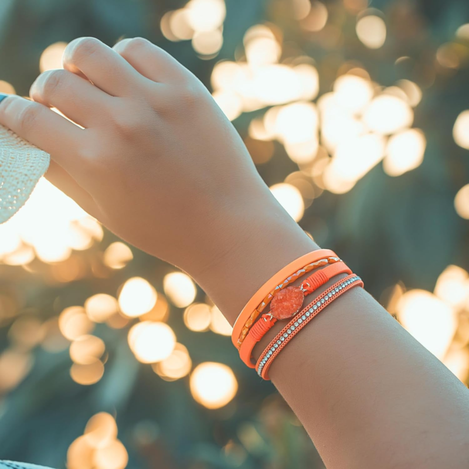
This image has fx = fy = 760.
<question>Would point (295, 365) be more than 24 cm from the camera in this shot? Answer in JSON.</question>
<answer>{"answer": true}</answer>
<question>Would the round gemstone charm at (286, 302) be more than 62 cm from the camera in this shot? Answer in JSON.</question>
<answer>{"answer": false}</answer>
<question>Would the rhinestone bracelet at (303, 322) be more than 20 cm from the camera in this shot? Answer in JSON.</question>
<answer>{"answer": true}</answer>
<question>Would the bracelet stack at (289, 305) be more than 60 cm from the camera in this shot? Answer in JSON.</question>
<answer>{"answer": false}</answer>
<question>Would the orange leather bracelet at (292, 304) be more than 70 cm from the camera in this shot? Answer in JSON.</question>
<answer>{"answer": false}</answer>
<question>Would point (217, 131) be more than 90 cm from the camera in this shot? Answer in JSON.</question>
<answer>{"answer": false}</answer>
